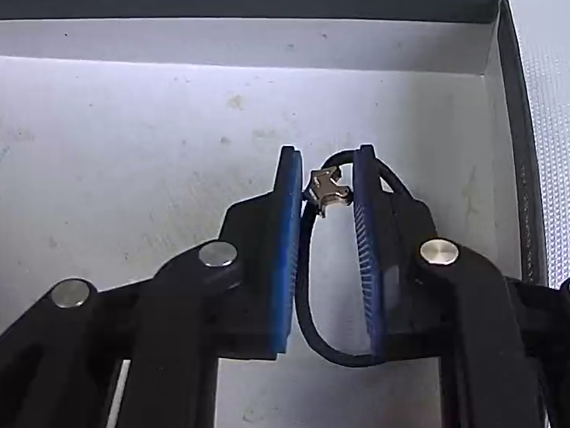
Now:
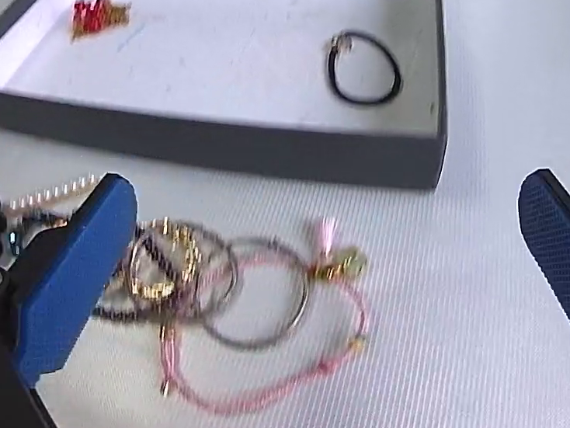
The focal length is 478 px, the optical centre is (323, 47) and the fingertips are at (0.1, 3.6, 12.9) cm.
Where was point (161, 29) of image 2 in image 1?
[36, 157]
